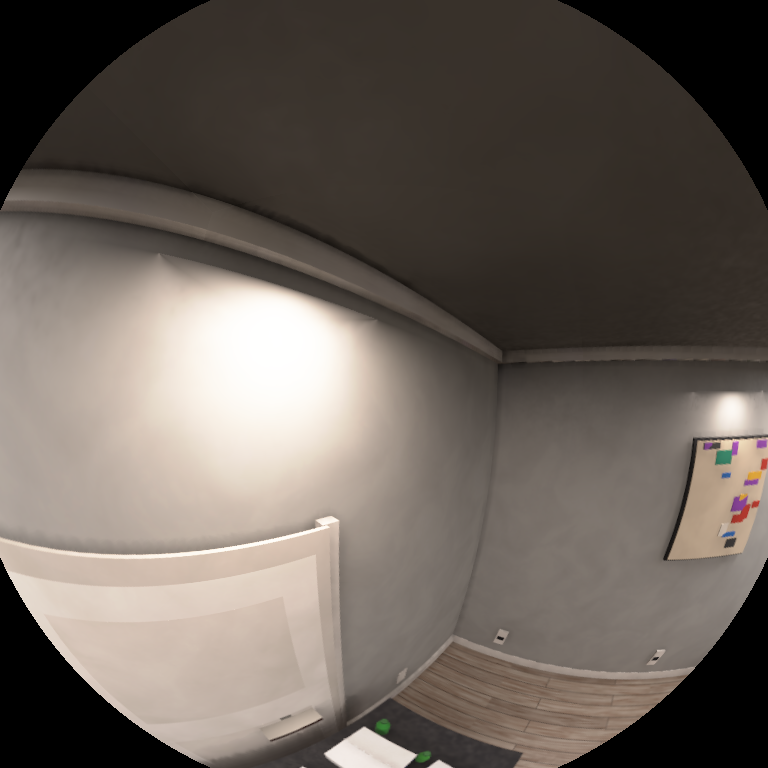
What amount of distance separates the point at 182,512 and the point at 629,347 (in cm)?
228.0

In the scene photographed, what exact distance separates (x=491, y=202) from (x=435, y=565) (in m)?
1.668

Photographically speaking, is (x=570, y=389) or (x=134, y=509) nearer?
(x=134, y=509)

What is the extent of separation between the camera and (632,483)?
40.40 inches

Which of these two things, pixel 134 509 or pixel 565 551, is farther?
pixel 565 551

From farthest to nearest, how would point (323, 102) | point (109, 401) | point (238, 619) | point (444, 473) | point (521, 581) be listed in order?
point (521, 581), point (444, 473), point (238, 619), point (109, 401), point (323, 102)

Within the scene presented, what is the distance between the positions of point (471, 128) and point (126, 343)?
74.0 centimetres

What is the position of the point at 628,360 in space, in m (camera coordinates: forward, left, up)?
(1.148, -1.657, 0.159)

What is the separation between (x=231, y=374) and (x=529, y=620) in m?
2.715

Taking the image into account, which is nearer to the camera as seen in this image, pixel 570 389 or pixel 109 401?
pixel 109 401

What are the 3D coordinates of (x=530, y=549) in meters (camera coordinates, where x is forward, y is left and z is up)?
(1.446, -1.137, -1.284)

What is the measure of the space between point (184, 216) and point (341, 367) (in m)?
0.597

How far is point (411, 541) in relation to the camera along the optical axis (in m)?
1.023

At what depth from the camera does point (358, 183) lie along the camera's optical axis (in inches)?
15.83

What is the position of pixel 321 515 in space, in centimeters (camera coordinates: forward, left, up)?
(68.0, 18.8, -39.6)

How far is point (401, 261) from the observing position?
72.2cm

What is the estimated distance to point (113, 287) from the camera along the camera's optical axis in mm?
279

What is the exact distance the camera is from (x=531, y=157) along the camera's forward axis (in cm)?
26.3

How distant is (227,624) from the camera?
0.353 m

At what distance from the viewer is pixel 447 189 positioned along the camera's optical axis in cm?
40.0

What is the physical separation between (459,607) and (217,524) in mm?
2392

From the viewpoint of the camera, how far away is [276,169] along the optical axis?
1.118 ft

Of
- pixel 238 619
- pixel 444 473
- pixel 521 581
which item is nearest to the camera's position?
pixel 238 619
